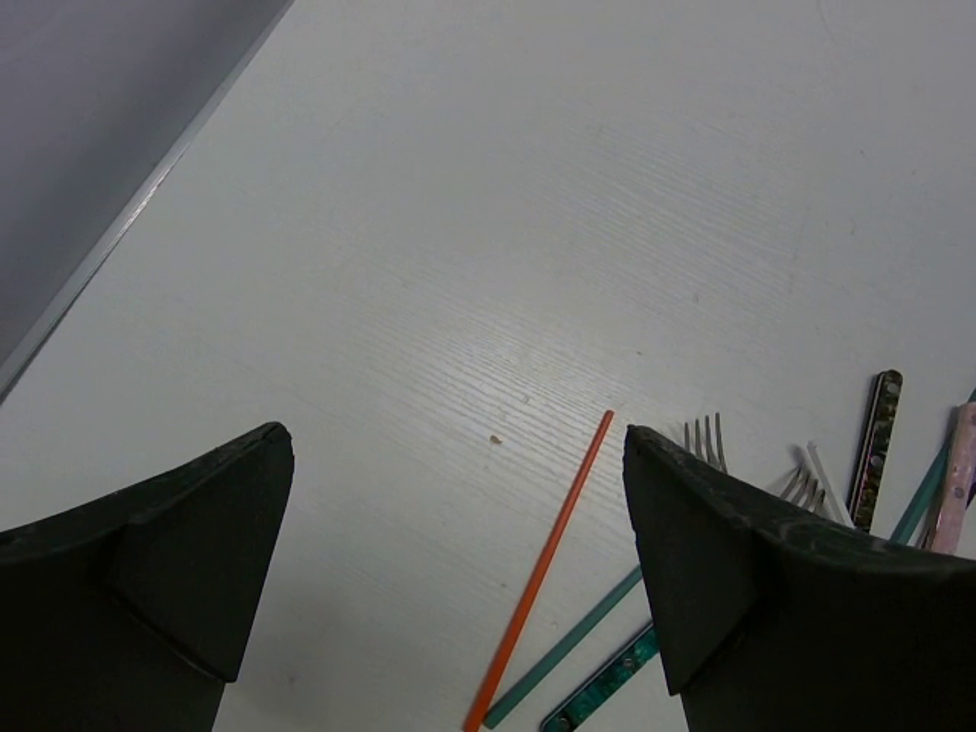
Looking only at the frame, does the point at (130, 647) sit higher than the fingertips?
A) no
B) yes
A) no
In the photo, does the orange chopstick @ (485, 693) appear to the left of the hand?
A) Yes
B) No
B) No
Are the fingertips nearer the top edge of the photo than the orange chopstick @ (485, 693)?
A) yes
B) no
A) yes
